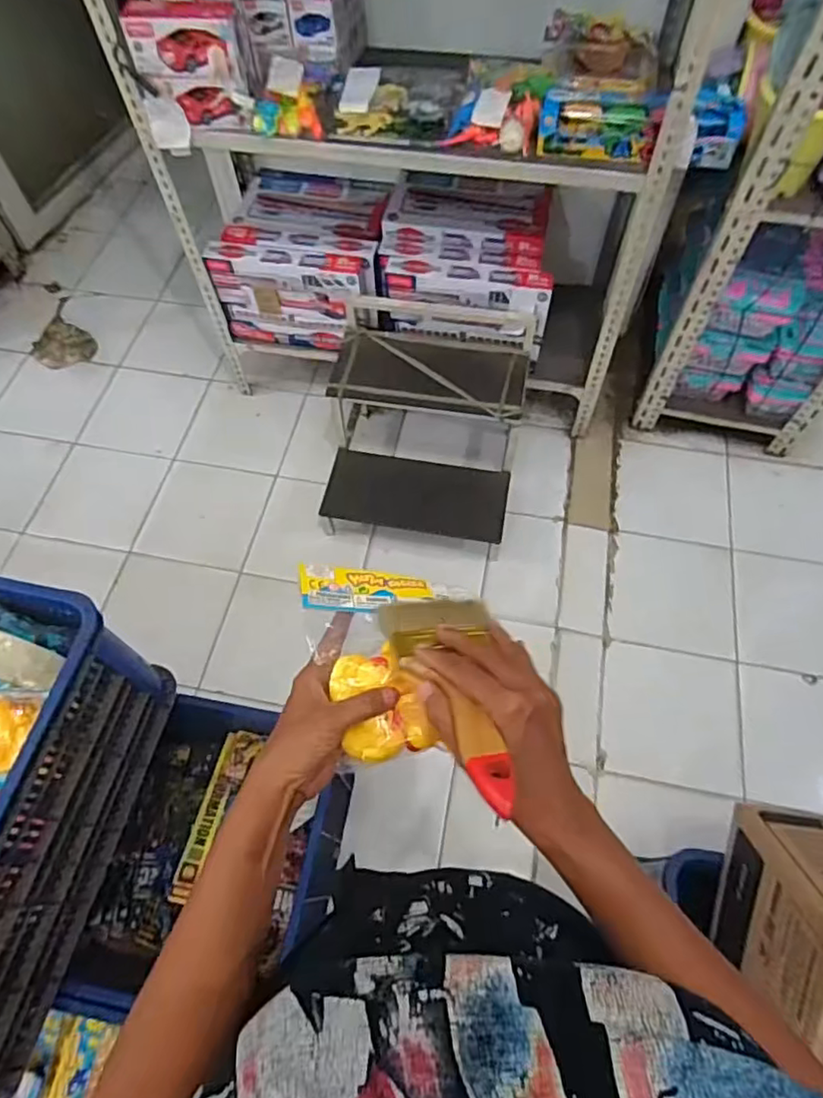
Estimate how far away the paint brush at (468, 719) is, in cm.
39.1
